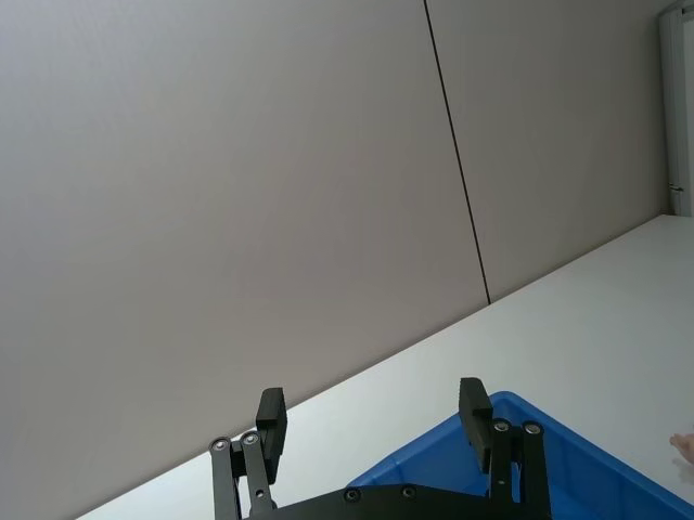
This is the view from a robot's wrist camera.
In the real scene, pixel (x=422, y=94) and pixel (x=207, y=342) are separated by 425 mm, point to point.
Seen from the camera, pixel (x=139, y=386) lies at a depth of 490 mm.
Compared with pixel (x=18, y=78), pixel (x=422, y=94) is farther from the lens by 171 mm.
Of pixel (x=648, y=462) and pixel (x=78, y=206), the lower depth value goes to pixel (x=648, y=462).
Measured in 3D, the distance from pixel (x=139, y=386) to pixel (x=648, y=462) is 512 mm.
